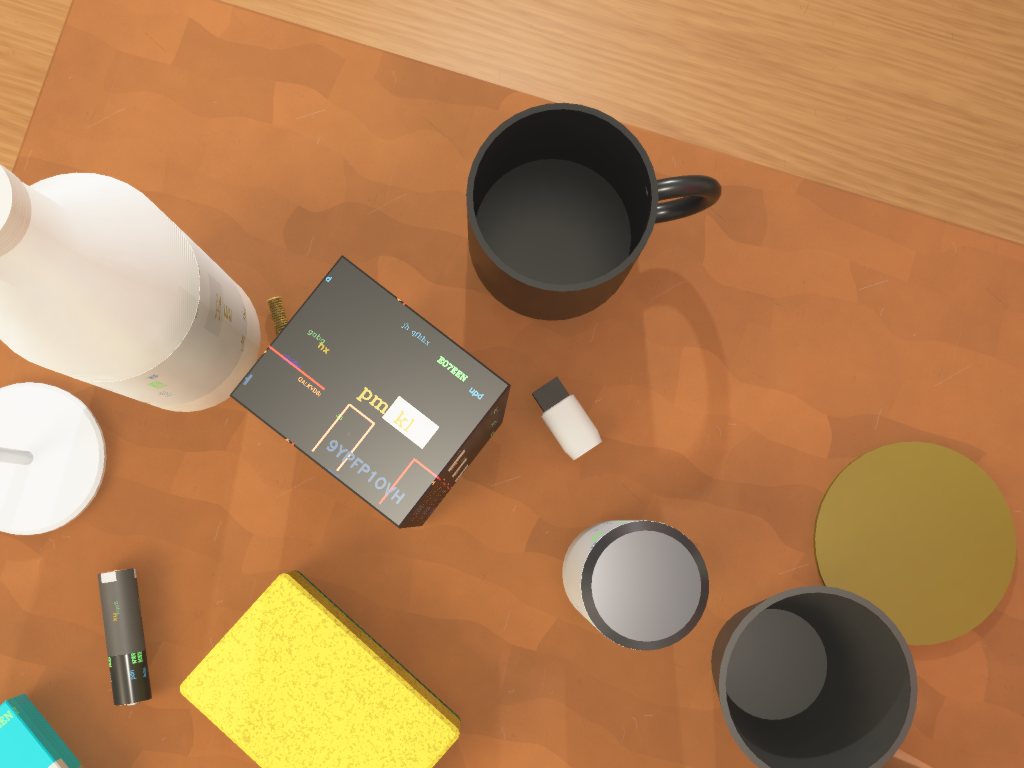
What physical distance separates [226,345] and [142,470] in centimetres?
11.0

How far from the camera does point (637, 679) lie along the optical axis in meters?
0.677

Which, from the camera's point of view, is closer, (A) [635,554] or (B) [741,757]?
(A) [635,554]

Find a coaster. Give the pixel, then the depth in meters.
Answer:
(917,539), 0.683 meters

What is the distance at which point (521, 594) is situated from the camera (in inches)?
26.75

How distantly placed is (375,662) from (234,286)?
0.627 ft

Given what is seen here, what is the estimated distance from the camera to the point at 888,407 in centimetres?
69.3

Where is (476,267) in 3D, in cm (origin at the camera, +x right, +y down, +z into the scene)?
(-1.8, -5.9, 67.9)

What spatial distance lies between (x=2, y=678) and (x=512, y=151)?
365 millimetres

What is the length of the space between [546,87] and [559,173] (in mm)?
833

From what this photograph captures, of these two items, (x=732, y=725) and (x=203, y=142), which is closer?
(x=732, y=725)

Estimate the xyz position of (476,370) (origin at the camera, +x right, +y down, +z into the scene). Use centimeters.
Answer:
(-1.3, -0.5, 49.4)

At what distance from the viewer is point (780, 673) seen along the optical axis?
2.213 ft

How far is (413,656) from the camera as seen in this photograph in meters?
0.675

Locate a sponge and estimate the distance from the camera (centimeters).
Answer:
(316,689), 63.2 centimeters

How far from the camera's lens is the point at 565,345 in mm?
693

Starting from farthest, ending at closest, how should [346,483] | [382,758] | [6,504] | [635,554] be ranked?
[6,504] → [382,758] → [635,554] → [346,483]

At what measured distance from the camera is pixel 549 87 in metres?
1.500

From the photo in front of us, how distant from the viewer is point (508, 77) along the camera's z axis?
150.0cm
